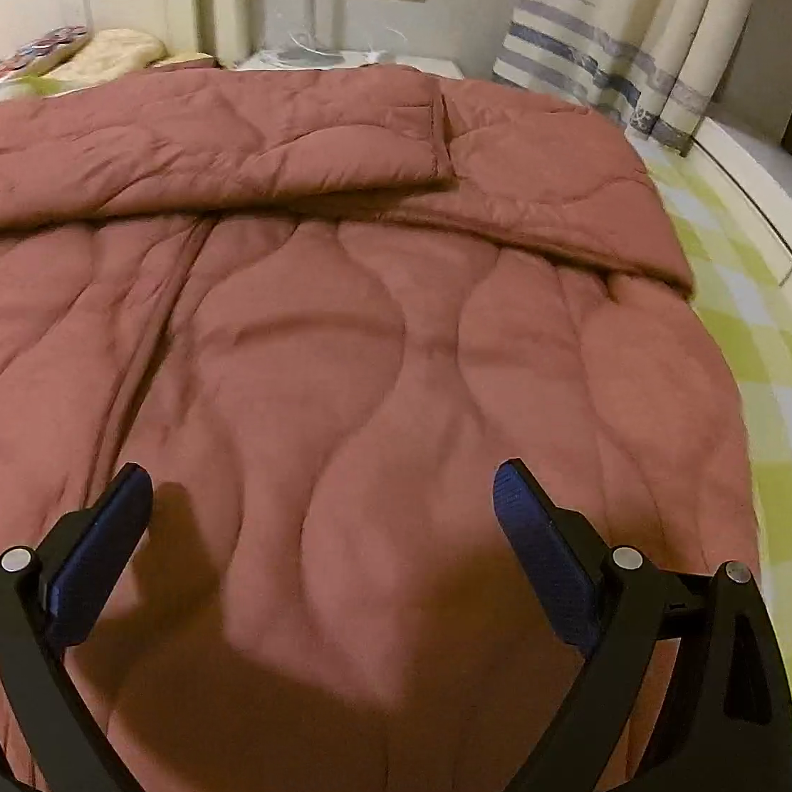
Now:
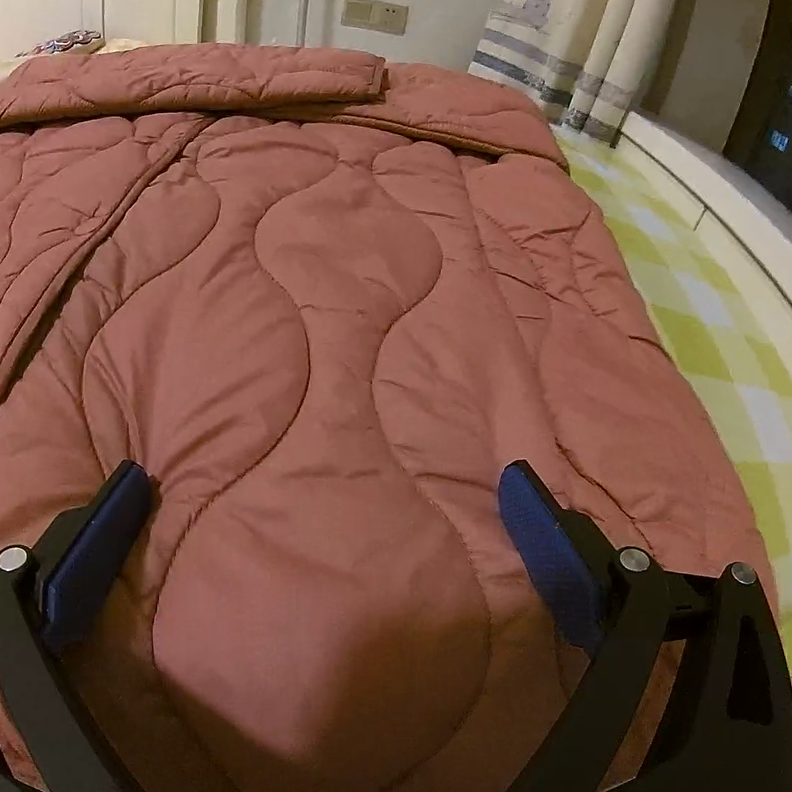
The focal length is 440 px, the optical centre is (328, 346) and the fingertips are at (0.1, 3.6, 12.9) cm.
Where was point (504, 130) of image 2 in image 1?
[620, 232]
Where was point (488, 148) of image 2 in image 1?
[602, 263]
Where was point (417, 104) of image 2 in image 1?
[500, 180]
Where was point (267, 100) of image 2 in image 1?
[285, 195]
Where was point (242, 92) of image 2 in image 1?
[246, 187]
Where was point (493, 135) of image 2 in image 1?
[608, 244]
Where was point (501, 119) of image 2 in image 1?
[610, 203]
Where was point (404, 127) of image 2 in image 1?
[489, 232]
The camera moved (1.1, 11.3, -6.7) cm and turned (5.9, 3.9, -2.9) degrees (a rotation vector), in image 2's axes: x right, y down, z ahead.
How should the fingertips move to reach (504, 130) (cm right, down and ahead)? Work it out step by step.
Match in image 1: (620, 232)
Lens distortion: too large to triangulate
Depth ≈ 25.1 cm
Right of the camera ≈ 11.8 cm
Down from the camera ≈ -14.4 cm
From the fingertips = (right, down, depth) - fingertips = (11.8, -14.4, 25.1) - (0.1, 3.6, 12.9) = (11.7, -18.0, 12.2) cm
Between the fingers? no
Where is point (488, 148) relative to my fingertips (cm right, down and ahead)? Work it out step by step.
Match in image 1: (602, 263)
Lens distortion: too large to triangulate
Depth ≈ 24.7 cm
Right of the camera ≈ 10.3 cm
Down from the camera ≈ -12.6 cm
From the fingertips = (right, down, depth) - fingertips = (10.3, -12.6, 24.7) - (0.1, 3.6, 12.9) = (10.2, -16.2, 11.8) cm
Between the fingers? no
